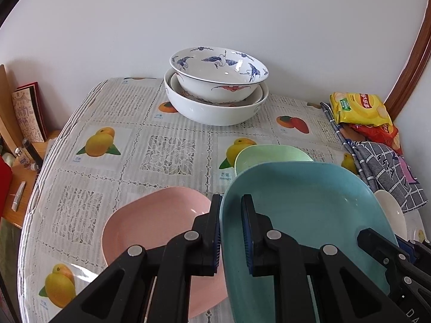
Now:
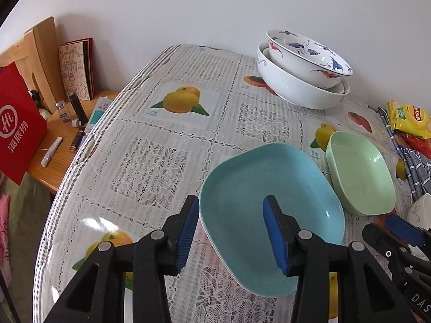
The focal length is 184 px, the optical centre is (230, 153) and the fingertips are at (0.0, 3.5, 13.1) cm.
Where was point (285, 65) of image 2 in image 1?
[188, 88]
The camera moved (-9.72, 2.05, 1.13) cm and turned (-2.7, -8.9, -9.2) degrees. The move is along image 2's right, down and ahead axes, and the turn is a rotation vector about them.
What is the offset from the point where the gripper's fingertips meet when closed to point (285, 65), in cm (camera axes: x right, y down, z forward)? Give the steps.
Same point in image 1: (188, 88)
Lens distortion: too large to triangulate
Estimated depth ≈ 26.8 cm
Right of the camera ≈ 9.0 cm
Down from the camera ≈ -14.6 cm
From the fingertips = (right, down, depth) - fingertips = (9.0, -14.6, 26.8) - (0.0, 3.5, 13.1) = (9.0, -18.1, 13.7) cm
Would closing now pinch that exact spot? no
